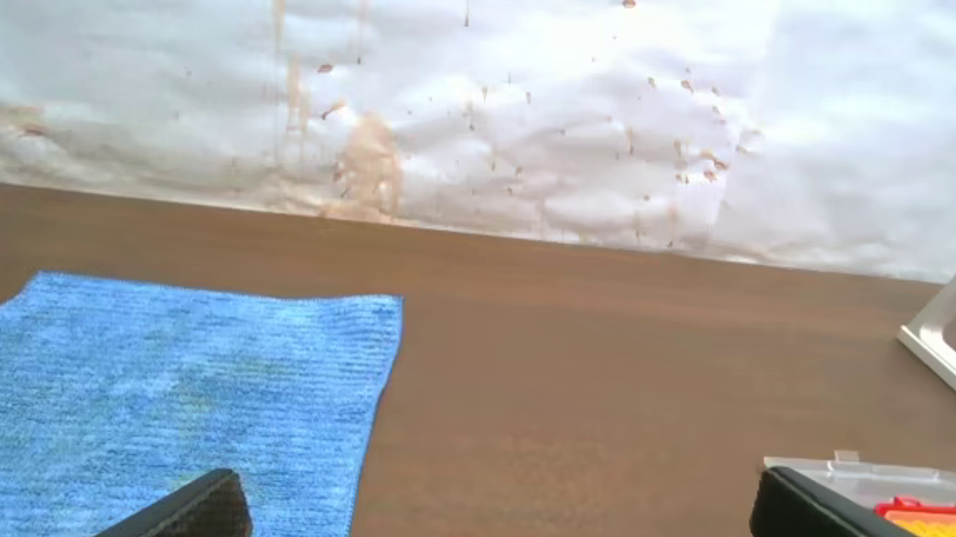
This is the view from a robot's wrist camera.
How far the fingers are from the blue woven cloth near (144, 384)?
About 33.7 cm straight-line.

